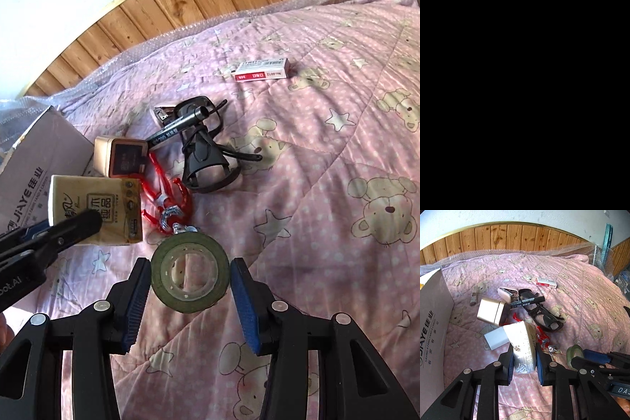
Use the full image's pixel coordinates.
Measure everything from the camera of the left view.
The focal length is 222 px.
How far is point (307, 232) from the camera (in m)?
0.129
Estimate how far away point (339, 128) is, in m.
0.152
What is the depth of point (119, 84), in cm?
54.5
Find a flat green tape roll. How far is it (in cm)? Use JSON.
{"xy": [190, 272], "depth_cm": 15.8}
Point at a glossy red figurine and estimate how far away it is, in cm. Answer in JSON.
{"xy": [168, 198], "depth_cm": 19.1}
